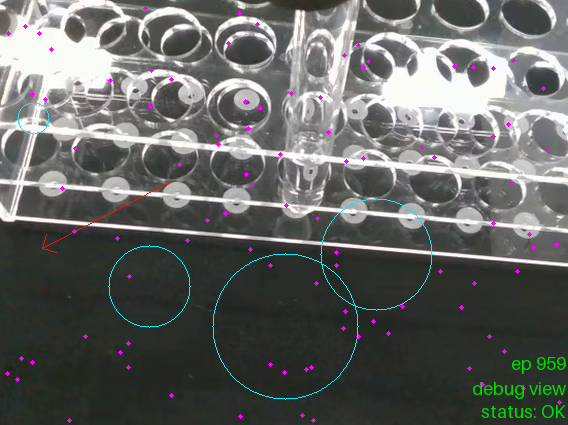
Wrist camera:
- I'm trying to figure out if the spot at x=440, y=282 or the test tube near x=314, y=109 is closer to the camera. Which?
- The test tube near x=314, y=109
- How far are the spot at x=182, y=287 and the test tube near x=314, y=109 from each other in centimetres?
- 9.0 centimetres
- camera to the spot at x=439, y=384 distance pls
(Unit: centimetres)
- 23.4 centimetres
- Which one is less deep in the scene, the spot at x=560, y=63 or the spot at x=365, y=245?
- The spot at x=560, y=63
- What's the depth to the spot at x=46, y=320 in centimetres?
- 23.1 centimetres
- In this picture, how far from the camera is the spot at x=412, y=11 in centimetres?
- 21.9 centimetres
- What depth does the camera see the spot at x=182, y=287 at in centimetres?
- 24.1 centimetres
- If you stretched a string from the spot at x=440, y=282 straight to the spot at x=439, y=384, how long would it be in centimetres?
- 4.0 centimetres
